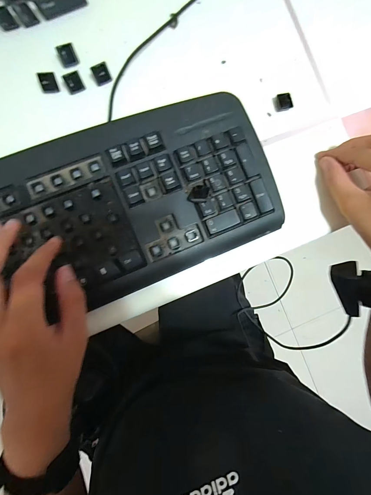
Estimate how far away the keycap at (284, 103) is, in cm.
27.9
